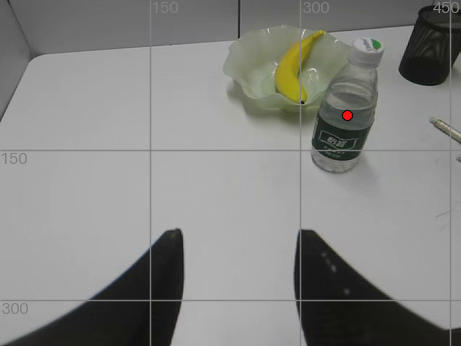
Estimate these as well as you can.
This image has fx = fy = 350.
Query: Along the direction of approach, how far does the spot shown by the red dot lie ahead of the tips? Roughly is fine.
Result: Only counting the approach direction, the spot shown by the red dot is forward of the fingertip plane by 287 millimeters.
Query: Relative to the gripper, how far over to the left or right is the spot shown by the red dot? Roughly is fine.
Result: Compared with the fingertips, the spot shown by the red dot sits off to the side by 126 millimeters to the right.
